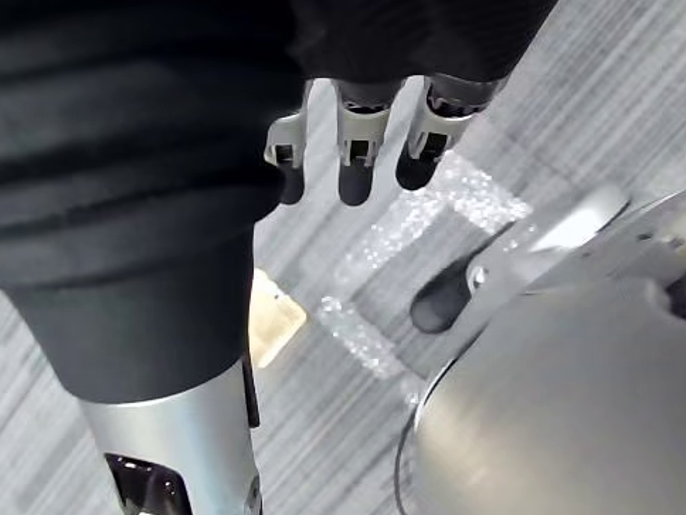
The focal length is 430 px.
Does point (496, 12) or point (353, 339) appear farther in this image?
point (353, 339)

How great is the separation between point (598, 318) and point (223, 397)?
112mm

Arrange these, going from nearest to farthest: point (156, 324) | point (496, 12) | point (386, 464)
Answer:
point (156, 324), point (496, 12), point (386, 464)

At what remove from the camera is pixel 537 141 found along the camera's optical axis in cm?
58.9

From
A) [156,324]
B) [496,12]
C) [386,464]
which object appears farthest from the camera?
[386,464]

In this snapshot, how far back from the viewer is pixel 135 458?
0.196 feet

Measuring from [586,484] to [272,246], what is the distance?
1.845 ft

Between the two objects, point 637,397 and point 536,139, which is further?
point 536,139

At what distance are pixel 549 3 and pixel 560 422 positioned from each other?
89 millimetres

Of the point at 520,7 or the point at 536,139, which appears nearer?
the point at 520,7

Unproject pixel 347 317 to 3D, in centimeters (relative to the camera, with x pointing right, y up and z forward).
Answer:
(0.5, -8.4, 60.0)

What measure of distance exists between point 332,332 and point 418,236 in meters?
0.17

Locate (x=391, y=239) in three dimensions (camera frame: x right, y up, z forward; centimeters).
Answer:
(6.3, 2.4, 59.7)

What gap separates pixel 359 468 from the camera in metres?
0.58

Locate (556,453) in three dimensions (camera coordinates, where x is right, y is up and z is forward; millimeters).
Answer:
(49, -45, 103)

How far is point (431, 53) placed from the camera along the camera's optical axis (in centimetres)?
9.2

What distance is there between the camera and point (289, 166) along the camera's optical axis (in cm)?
15.4

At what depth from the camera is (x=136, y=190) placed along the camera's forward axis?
4.6cm

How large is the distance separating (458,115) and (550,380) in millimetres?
84

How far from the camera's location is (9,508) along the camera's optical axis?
2.260 ft

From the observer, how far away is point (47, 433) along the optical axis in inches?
26.89

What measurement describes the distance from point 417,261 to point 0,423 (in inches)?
31.58

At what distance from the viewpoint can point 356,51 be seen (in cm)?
8.4
